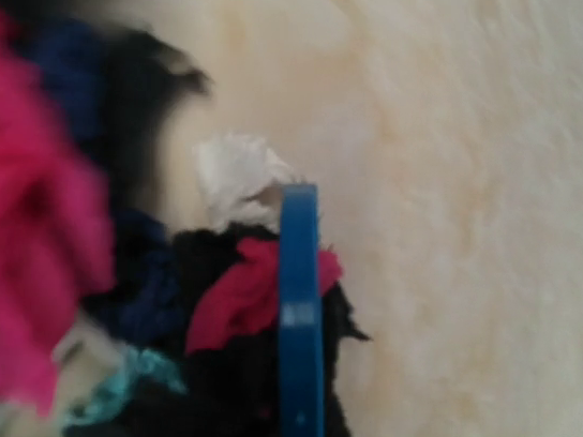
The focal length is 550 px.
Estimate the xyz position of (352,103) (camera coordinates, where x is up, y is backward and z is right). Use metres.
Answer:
(0.043, -0.204, 0.023)

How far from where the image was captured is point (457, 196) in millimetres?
237

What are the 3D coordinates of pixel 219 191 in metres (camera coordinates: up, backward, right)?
(0.008, -0.161, -0.021)

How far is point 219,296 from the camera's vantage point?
0.413ft

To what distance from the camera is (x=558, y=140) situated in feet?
1.01

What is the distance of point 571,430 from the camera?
0.29 meters

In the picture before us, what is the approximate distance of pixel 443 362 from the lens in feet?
0.72

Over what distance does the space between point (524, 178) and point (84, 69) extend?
227 mm

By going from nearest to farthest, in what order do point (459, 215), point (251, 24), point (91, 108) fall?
point (91, 108) < point (251, 24) < point (459, 215)

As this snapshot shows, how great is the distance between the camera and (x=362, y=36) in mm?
211

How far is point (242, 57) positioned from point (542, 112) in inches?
8.02

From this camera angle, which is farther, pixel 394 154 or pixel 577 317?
pixel 577 317

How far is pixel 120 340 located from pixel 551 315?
0.24 meters

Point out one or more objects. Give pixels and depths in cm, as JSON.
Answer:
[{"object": "narrow blue plastic bar", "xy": [299, 336], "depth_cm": 9.9}]

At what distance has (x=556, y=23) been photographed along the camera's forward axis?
0.33 meters

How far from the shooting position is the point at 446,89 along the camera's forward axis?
0.24 metres

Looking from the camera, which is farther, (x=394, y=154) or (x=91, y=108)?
(x=394, y=154)

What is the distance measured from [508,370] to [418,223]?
95 millimetres
